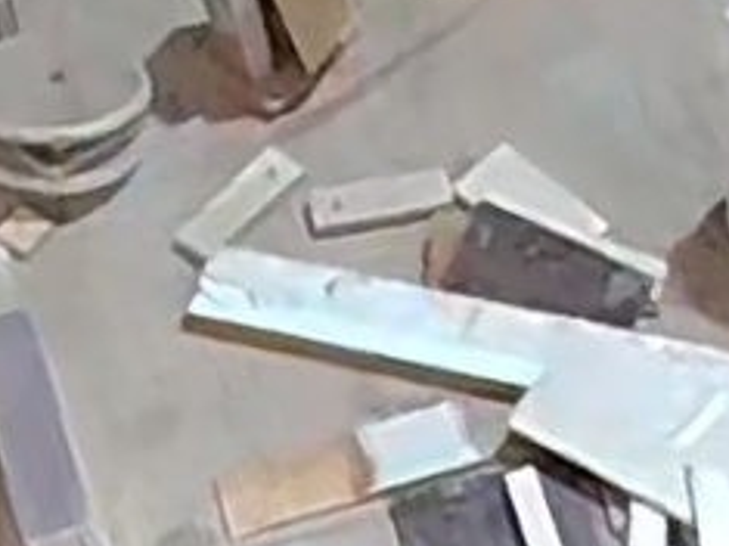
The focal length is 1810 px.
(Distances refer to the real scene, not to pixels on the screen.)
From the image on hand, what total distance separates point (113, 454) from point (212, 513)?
2.19 inches

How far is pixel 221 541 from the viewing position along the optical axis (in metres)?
0.781

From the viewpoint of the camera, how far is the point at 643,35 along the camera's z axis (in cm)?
92.3

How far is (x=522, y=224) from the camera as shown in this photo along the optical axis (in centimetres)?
83.6

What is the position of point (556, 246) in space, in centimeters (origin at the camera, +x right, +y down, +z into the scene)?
(8.8, -1.2, 82.6)

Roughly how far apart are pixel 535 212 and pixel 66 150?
0.223 metres

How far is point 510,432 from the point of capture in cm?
78.1

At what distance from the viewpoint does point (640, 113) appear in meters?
0.896

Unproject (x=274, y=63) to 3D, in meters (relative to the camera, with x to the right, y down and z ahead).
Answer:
(-0.044, -0.103, 0.895)

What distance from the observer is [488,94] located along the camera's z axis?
3.003 feet

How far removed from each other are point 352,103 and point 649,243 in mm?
175

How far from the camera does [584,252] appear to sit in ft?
2.696

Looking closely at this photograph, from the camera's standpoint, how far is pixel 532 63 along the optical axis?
0.923 m

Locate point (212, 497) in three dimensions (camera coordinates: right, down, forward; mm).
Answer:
(-65, 97, 793)

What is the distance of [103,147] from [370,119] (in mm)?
134

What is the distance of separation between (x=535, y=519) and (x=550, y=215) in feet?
0.501

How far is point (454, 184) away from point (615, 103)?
0.101 m

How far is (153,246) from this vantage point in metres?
0.873
